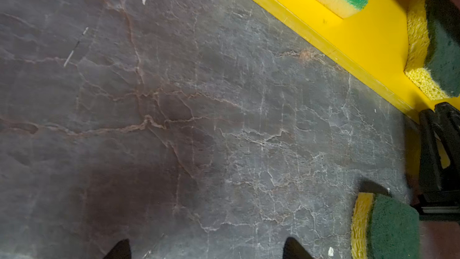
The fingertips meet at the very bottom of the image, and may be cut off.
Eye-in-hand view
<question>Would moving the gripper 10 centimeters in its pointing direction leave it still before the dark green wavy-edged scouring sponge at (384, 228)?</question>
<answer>no</answer>
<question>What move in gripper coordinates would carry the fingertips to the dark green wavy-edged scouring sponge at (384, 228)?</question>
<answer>right 15.3 centimeters; down 6.5 centimeters; forward 6.3 centimeters</answer>
